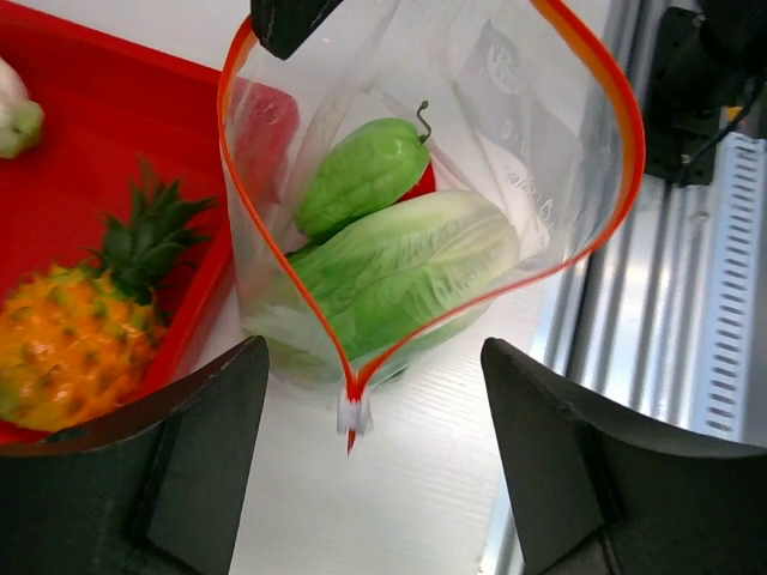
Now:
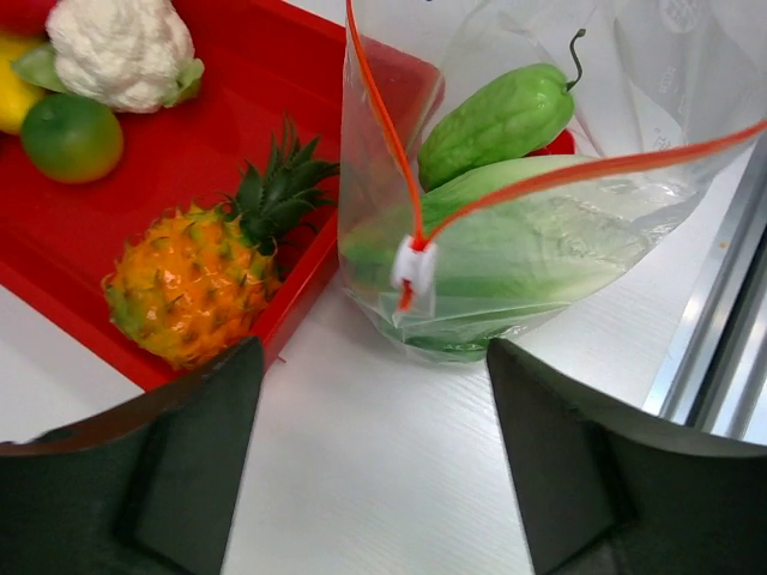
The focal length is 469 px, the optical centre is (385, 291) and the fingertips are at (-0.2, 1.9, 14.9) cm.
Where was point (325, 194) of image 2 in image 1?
[198, 231]
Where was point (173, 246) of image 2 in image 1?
[37, 314]
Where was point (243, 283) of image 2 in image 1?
[125, 338]
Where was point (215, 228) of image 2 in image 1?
[83, 287]
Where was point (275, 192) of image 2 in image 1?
[143, 239]
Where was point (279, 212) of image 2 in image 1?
[152, 258]
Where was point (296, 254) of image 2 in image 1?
[178, 295]
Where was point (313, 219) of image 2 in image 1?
[190, 257]
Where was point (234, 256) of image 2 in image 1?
[110, 313]
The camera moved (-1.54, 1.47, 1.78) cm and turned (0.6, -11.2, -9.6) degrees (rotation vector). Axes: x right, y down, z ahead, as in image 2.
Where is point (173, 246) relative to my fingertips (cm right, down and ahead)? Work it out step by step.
Same point in image 1: (37, 314)
Lens distortion: small
Corrected for the turn = (37, 314) rotated by (-0.6, 11.2, 9.6) degrees = (163, 271)
Parallax in y = 271 − 246 = 25 px
Pixels from centre = 271 − 291 = -20 px
Depth = (focal length × move down − pixels from centre × move ahead) ÷ parallax = (469 × 1.47 − (-20) × 1.78) ÷ 25 = (689.43 − (-35.6)) ÷ 25 = 725.03 ÷ 25 = 29.0 cm
Right of the camera = (x − centre x) × depth ÷ focal length = (173 − 385) × 29.0 ÷ 469 = -13.1 cm
Down from the camera = (y − centre y) × depth ÷ focal length = (246 − 291) × 29.0 ÷ 469 = -2.8 cm
From the fingertips = (right, down, depth) − fingertips = (-13.1, -2.8, 29.0) − (-0.2, 1.9, 14.9) = (-12.9, -4.7, 14.1) cm
Between the fingers? no
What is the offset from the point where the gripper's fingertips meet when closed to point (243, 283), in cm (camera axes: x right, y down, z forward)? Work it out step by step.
Same point in image 1: (125, 338)
Lens distortion: small
Corrected for the turn = (125, 338) rotated by (-0.6, 11.2, 9.6) degrees = (230, 306)
Parallax in y = 306 − 283 = 23 px
Pixels from centre = 306 − 291 = 15 px
Depth = (focal length × move down − pixels from centre × move ahead) ÷ parallax = (469 × 1.47 − 15 × 1.78) ÷ 23 = (689.43 − 26.7) ÷ 23 = 662.73 ÷ 23 = 28.8 cm
Right of the camera = (x − centre x) × depth ÷ focal length = (243 − 385) × 28.8 ÷ 469 = -8.7 cm
Down from the camera = (y − centre y) × depth ÷ focal length = (283 − 291) × 28.8 ÷ 469 = -0.5 cm
From the fingertips = (right, down, depth) − fingertips = (-8.7, -0.5, 28.8) − (-0.2, 1.9, 14.9) = (-8.5, -2.4, 13.9) cm
Between the fingers? no
